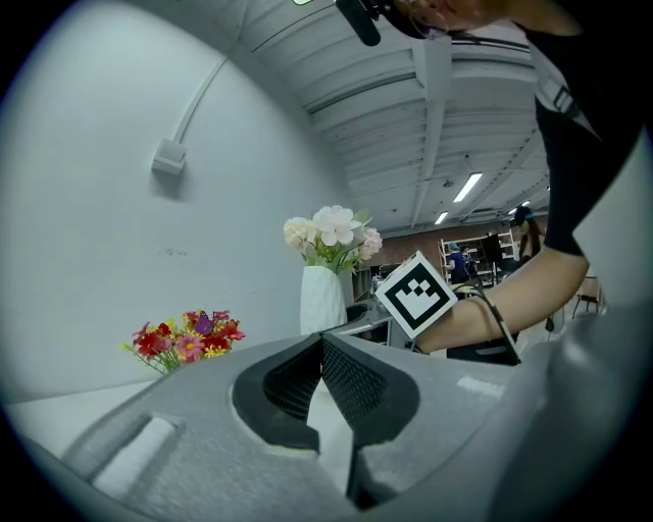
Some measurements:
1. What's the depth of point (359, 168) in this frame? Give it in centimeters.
236.5 cm
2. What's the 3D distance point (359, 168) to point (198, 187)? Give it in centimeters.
257.9 cm
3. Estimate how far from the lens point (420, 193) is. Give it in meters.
2.926 m
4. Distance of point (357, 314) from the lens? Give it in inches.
9.1 in
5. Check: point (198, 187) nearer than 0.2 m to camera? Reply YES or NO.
NO
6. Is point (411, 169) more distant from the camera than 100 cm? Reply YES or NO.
YES
